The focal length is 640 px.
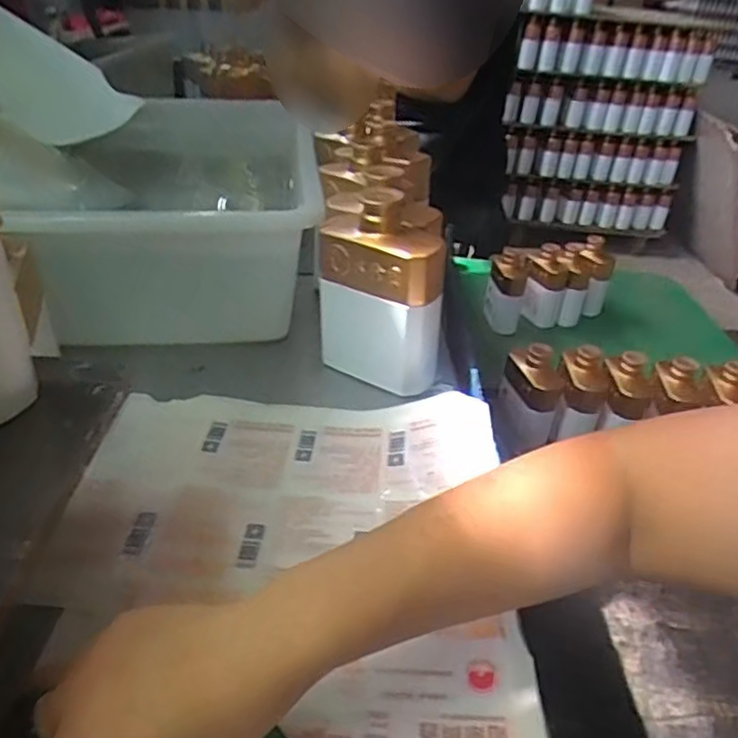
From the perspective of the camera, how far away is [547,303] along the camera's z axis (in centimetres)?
143.9

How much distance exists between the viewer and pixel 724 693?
2.307ft

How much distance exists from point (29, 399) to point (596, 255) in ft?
4.424

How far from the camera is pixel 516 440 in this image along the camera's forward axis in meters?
1.080

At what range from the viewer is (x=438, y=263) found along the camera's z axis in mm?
511

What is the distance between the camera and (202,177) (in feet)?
3.214

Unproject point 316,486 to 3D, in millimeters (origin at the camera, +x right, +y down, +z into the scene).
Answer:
(-39, 88, 476)

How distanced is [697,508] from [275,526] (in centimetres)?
27.1

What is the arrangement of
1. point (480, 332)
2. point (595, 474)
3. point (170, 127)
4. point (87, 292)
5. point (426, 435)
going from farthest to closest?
point (480, 332)
point (170, 127)
point (87, 292)
point (426, 435)
point (595, 474)

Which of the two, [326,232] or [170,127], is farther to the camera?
[170,127]

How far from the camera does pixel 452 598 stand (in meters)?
0.296

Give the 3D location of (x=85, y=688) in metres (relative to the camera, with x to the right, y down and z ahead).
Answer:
(-0.110, 0.125, 0.247)

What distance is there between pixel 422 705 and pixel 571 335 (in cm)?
128.0

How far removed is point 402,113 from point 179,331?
1.503 m

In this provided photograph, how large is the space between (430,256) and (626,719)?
1.761ft

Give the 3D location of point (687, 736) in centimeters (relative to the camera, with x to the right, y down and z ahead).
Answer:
(32.9, 38.1, 65.8)

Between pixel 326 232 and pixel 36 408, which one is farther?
pixel 326 232

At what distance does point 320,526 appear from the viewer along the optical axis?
0.445 metres

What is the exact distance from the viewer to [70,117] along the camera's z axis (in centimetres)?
74.9

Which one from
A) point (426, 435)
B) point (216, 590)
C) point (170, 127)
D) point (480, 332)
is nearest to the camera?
point (216, 590)

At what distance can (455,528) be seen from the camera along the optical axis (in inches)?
11.81

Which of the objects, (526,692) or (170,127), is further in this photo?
(170,127)

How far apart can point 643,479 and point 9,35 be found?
0.792 meters
